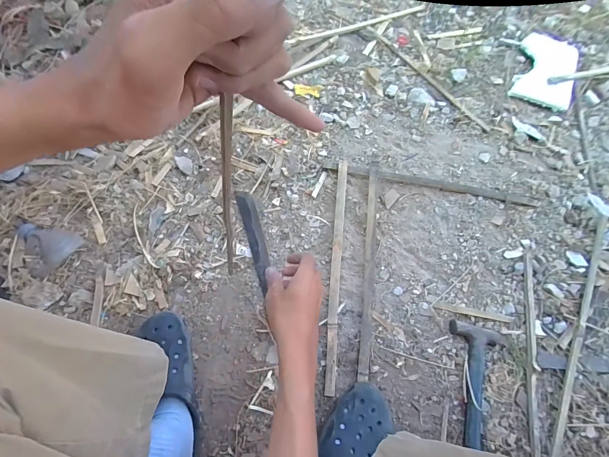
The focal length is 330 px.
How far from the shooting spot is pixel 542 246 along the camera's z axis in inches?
28.92

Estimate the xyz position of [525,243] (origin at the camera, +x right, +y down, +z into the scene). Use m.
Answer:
(0.487, 0.033, 0.737)

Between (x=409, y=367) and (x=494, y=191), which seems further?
(x=494, y=191)

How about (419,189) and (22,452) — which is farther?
(419,189)

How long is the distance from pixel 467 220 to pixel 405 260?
17.9 centimetres

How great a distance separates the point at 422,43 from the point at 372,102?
270mm

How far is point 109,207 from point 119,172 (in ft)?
0.290

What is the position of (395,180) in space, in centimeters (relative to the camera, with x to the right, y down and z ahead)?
(21.4, -11.3, 78.7)

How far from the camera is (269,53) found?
0.187m

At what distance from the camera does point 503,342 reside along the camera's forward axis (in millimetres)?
645

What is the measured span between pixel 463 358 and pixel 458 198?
1.147 feet

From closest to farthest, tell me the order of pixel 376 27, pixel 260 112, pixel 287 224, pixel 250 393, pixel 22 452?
pixel 22 452
pixel 250 393
pixel 287 224
pixel 260 112
pixel 376 27

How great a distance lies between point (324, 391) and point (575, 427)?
456 mm

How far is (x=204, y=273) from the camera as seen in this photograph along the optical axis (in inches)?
26.69

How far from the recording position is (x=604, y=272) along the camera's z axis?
69.5cm

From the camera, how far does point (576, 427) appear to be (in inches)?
23.69

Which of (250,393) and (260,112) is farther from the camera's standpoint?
(260,112)

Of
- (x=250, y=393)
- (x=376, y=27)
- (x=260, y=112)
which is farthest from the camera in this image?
(x=376, y=27)

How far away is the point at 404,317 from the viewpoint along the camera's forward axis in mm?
666

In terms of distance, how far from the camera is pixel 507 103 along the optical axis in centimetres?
89.2

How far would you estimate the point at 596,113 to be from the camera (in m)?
0.883

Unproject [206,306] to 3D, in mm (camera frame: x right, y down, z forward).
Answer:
(-193, 154, 655)

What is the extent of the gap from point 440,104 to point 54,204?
3.113 ft
